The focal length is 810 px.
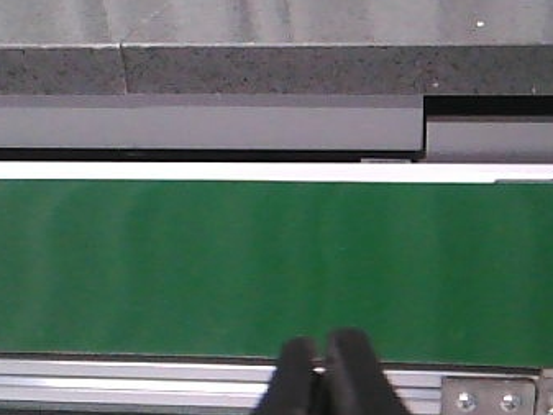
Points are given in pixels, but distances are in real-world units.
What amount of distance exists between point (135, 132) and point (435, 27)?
0.793 ft

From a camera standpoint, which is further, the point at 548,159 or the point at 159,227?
the point at 548,159

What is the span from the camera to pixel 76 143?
25.20 inches

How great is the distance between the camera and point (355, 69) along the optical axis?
56.7 cm

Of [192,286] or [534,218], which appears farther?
[534,218]

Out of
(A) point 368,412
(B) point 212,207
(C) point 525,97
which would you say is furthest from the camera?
(C) point 525,97

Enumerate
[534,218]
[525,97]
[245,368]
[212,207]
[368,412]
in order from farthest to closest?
1. [525,97]
2. [212,207]
3. [534,218]
4. [245,368]
5. [368,412]

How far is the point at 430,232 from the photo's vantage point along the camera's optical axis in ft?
1.236

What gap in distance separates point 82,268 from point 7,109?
30.9 centimetres

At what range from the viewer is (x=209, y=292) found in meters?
0.343

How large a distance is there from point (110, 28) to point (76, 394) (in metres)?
0.378

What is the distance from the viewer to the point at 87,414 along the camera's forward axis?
351 millimetres

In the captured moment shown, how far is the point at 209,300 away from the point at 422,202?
0.413 feet

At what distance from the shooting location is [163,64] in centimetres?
58.5

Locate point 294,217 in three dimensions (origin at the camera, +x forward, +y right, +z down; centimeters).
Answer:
(39.7, 0.9, 0.5)

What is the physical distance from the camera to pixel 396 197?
16.06 inches

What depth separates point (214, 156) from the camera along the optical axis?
0.628 meters

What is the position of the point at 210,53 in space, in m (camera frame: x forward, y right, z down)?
(0.576, -0.047, -0.110)

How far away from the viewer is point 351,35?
582 millimetres

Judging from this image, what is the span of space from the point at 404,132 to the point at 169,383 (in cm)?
34.1

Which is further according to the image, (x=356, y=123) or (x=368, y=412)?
(x=356, y=123)

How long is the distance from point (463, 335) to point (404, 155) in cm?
31.7

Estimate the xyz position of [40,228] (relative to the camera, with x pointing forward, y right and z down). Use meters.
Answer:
(0.401, -0.115, 0.010)
